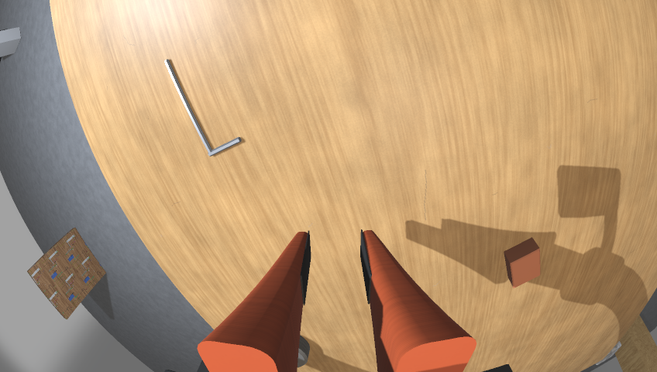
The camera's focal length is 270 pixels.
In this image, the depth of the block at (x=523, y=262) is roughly 16.8 cm.
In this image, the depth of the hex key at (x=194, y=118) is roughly 16.2 cm.
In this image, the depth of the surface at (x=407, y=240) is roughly 19.0 cm.
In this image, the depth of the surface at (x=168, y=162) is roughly 18.5 cm.
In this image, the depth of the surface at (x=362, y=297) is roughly 22.5 cm.
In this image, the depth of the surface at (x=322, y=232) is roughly 19.6 cm.
